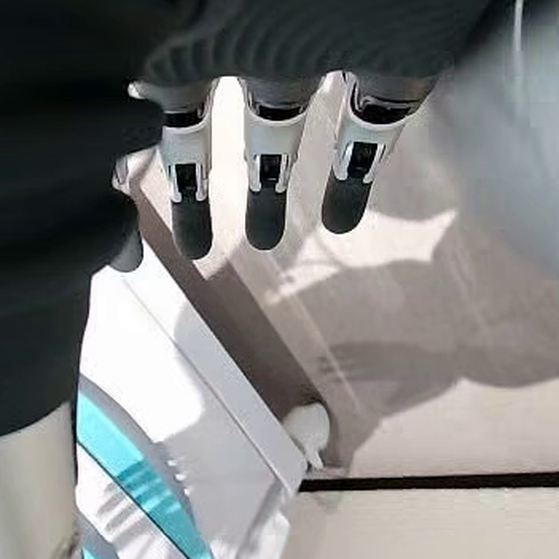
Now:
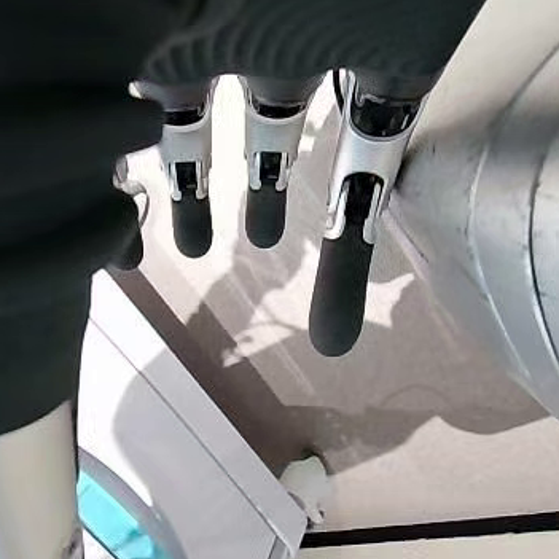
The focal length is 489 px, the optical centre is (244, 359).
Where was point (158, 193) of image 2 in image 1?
hidden
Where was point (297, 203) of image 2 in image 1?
[318, 144]
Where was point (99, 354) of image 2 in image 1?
[109, 290]
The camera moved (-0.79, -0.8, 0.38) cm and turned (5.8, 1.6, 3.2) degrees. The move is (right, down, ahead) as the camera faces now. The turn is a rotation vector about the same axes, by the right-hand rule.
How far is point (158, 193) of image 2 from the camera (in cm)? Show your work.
Match in image 1: hidden, so can't triangulate
Depth ≈ 76.4 cm
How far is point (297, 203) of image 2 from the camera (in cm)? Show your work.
Match in image 1: (318, 144)
Lens distortion: small
Without the rotation = (318, 144) rotated by (-5.8, -1.6, -3.2) degrees = (291, 198)
Disparity in x = 291 − 297 = -6 px, too small to triangulate
Depth ≈ 71.4 cm
